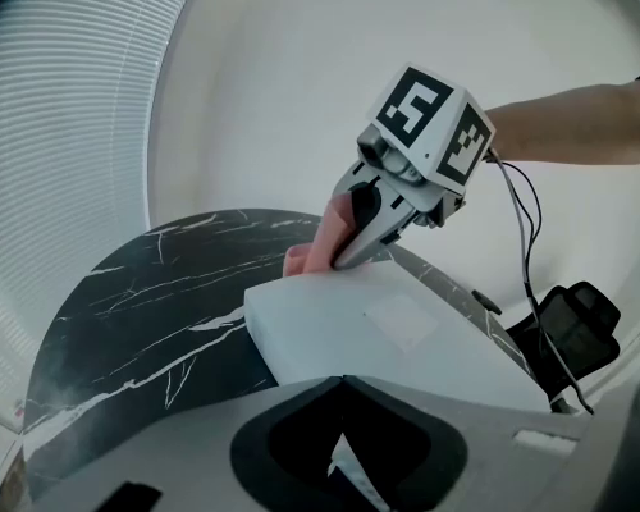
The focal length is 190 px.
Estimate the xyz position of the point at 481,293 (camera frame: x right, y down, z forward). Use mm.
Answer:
(740, 158, 696)

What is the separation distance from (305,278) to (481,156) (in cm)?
19.3

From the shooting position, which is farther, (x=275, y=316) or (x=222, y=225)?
(x=222, y=225)

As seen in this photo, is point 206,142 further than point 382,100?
Yes

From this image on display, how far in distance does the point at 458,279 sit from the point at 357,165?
84.8 centimetres

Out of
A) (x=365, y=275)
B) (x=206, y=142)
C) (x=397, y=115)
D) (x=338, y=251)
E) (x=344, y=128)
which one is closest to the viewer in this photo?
(x=397, y=115)

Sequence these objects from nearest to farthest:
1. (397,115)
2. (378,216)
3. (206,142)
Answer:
(397,115), (378,216), (206,142)

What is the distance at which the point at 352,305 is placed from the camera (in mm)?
177

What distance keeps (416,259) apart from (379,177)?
0.436 meters

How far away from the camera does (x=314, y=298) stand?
171mm

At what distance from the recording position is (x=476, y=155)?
0.116m

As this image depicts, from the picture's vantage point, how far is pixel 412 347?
14.6cm

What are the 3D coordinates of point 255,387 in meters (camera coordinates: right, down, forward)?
(-0.058, 0.110, 0.140)

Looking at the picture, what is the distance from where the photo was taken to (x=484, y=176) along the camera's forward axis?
0.599m

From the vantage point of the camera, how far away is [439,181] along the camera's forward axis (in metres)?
0.120

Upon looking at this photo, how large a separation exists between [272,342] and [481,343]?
23.8 cm

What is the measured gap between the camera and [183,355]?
0.468 ft

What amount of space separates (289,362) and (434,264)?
843mm

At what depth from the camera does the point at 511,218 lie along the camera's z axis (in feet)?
1.991

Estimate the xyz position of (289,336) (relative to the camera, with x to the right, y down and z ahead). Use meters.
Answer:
(-0.024, 0.060, 0.138)

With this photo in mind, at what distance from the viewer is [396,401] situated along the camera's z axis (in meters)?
0.063

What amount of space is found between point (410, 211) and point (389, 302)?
99 millimetres
